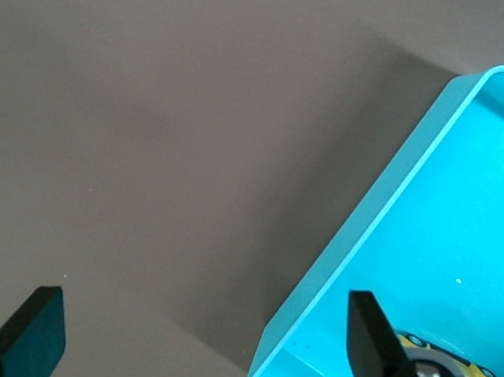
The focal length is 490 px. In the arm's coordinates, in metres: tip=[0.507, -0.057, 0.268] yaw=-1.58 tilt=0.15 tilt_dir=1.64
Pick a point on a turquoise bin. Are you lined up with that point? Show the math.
Turquoise bin: at (494, 236)
Going straight down, the gripper lands at: (274, 152)
Error right in the image ≈ 0.190 m
Error up in the image ≈ -0.071 m
Image right, in the arm's axes = (cos(yaw), sin(yaw)) = (cos(-1.58), sin(-1.58)) = (-0.009, -1.000)
Image up, in the arm's axes = (-sin(yaw), cos(yaw)) = (1.000, -0.009)
Move = error right × image right + error up × image up = 0.190 × (-0.009, -1.000) + (-0.071) × (1.000, -0.009) = (-0.073, -0.189) m
Target = tip + move = (0.507, -0.057) + (-0.073, -0.189) = (0.434, -0.246) m
Length of the move = √((-0.073)² + (-0.189)²) = 0.203 m
Lined up (within 0.02 m)? 0.203 ≥ 0.02, so no
